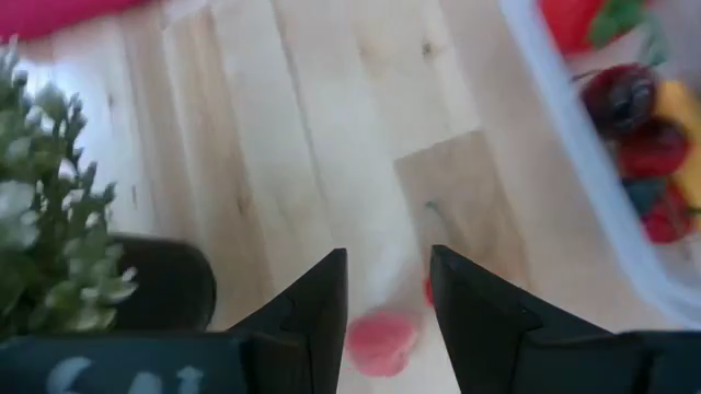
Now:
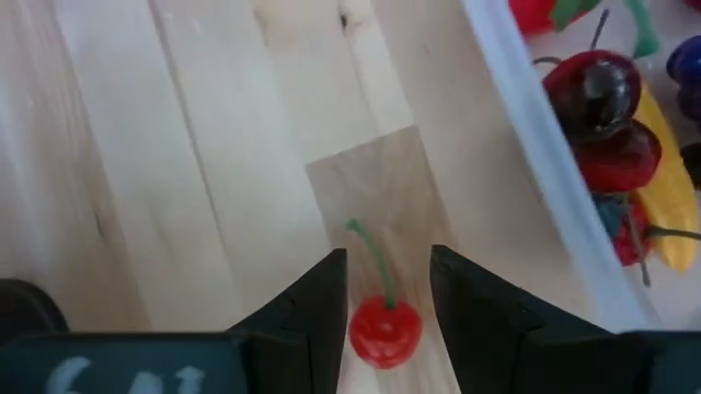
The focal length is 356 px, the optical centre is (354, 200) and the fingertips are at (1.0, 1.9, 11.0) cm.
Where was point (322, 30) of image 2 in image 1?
[409, 56]
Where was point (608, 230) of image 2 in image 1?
[639, 210]
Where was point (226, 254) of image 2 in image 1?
[331, 229]
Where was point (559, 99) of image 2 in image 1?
[590, 102]
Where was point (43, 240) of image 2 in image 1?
[202, 216]
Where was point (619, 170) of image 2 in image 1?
[649, 156]
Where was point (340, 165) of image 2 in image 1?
[421, 161]
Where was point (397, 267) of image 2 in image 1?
[466, 242]
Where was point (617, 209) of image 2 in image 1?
[650, 191]
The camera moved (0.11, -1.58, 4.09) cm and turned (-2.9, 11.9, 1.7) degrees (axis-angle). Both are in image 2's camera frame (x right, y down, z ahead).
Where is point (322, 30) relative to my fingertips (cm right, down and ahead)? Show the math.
Same point in image 1: (409, 56)
Lens distortion: small
With the camera's turn undone = (409, 56) rotated by (2.9, -11.9, -1.7) degrees = (330, 35)
Parallax in x = 330 − 322 = 8 px, too small to triangulate
Depth by eye ≈ 14.3 cm
Right of the camera = (x − centre x) × depth ÷ focal length = (322 − 354) × 14.3 ÷ 356 = -1.3 cm
Down from the camera = (y − centre y) × depth ÷ focal length = (30 − 200) × 14.3 ÷ 356 = -6.8 cm
From the fingertips = (right, down, depth) − fingertips = (-1.3, -6.8, 14.3) − (1.0, 1.9, 11.0) = (-2.3, -8.7, 3.3) cm
Between the fingers? no
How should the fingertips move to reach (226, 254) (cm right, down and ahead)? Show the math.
Same point in image 1: (331, 229)
Lens distortion: small
With the camera's turn undone = (331, 229) rotated by (2.9, -11.9, -1.7) degrees = (255, 213)
Parallax in y = 213 − 254 = -41 px
Pixels from centre = 213 − 200 = 13 px
Depth = (focal length × move down − pixels from centre × move ahead) ÷ parallax = (356 × (-1.58) − 13 × 4.09) ÷ (-41) = (-562.48 − 53.17) ÷ (-41) = -615.65 ÷ (-41) = 15.0 cm
Right of the camera = (x − centre x) × depth ÷ focal length = (226 − 354) × 15.0 ÷ 356 = -5.4 cm
Down from the camera = (y − centre y) × depth ÷ focal length = (254 − 200) × 15.0 ÷ 356 = 2.3 cm
From the fingertips = (right, down, depth) − fingertips = (-5.4, 2.3, 15.0) − (1.0, 1.9, 11.0) = (-6.4, 0.4, 4.0) cm
Between the fingers? no
